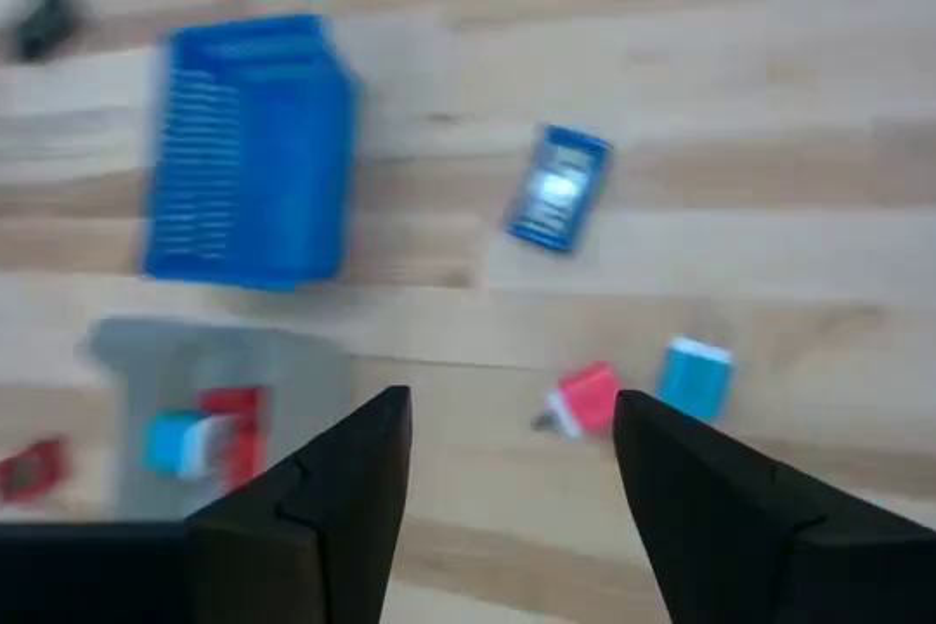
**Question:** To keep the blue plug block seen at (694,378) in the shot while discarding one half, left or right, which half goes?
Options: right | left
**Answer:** left

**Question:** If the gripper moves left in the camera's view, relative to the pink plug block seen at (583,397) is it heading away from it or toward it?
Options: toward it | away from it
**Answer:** away from it

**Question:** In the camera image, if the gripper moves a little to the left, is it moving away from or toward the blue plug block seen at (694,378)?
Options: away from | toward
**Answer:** away from

